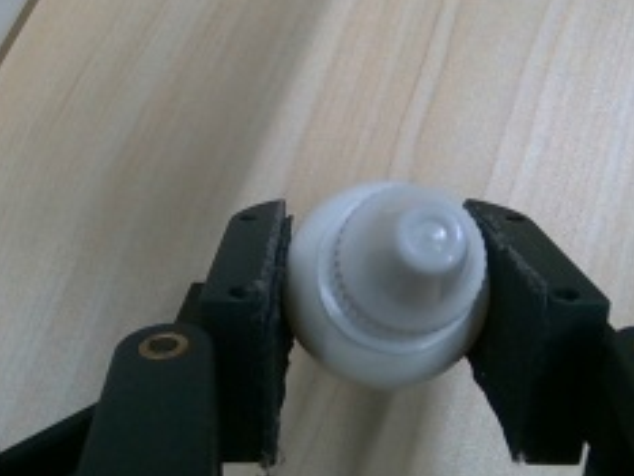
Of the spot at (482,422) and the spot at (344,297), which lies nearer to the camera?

The spot at (344,297)

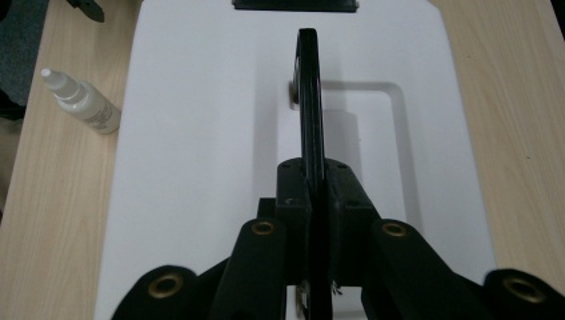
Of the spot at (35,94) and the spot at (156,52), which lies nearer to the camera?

The spot at (156,52)

